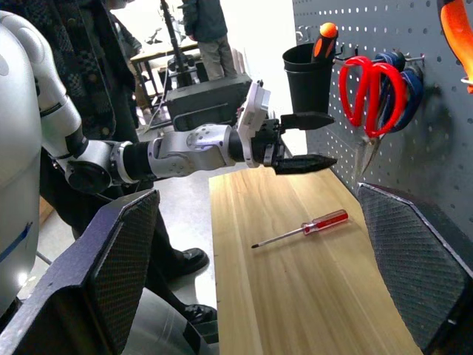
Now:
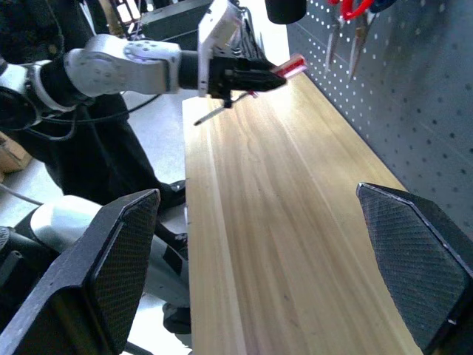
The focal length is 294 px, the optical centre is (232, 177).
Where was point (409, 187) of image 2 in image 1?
hidden
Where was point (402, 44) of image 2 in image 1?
[414, 155]
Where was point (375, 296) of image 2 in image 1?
out of view
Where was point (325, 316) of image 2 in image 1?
out of view
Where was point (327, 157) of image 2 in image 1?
[348, 244]
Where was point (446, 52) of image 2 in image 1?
[454, 169]
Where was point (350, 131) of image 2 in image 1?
hidden
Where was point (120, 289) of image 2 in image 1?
on the gripper
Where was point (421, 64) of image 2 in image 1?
[433, 174]
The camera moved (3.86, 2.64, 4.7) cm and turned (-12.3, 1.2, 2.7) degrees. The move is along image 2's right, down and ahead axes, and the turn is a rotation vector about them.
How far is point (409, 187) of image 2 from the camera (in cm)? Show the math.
Same point in image 1: hidden, so can't triangulate
Depth ~ 40.0 cm
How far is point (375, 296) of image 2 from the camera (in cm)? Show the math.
Same point in image 1: out of view, so can't triangulate
Depth ~ 28.4 cm
